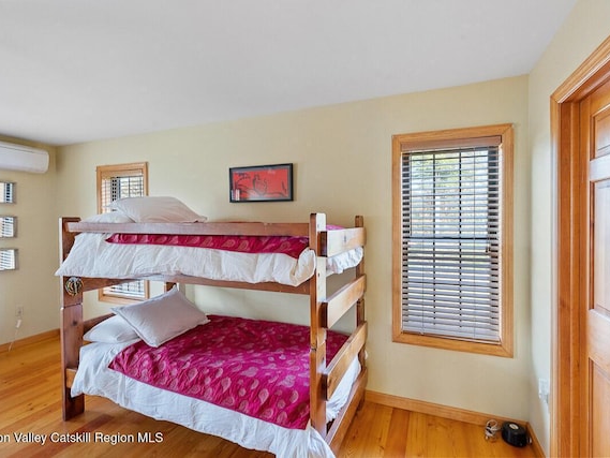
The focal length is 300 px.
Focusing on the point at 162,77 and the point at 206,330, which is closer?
the point at 162,77

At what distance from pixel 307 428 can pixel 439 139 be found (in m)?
1.90

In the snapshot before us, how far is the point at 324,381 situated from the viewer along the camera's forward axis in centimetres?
144

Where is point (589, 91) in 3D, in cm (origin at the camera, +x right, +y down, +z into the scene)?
(122, -59, 128)

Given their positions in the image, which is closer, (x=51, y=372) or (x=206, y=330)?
(x=206, y=330)

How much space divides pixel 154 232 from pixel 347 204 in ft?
4.42

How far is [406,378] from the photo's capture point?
2164 millimetres

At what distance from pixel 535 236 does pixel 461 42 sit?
3.82 feet

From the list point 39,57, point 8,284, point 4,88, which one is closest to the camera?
point 39,57

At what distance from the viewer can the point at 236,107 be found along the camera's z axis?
242 cm

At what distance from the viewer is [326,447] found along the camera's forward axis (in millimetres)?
1359

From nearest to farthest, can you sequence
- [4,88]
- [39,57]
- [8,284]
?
[39,57] < [4,88] < [8,284]

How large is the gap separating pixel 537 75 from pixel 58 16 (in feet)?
8.05

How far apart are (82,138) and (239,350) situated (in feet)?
9.71

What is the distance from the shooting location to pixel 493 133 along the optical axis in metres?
1.93

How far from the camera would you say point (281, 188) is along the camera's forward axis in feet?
8.21

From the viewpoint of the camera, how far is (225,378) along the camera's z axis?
1.60 meters

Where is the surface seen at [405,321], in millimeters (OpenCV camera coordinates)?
(734, 672, 2184)

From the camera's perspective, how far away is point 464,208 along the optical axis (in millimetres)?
2029

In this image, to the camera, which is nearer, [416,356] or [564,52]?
[564,52]

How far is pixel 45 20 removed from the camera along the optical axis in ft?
4.44

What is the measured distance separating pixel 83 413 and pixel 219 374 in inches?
53.1

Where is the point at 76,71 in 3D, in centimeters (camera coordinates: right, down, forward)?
(-136, -94, 179)
